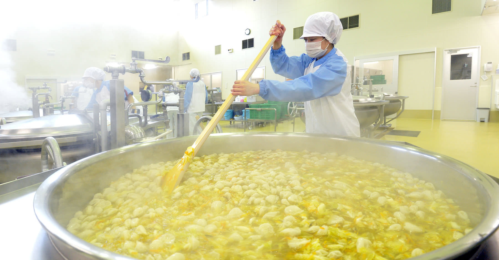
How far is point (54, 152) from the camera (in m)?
0.945
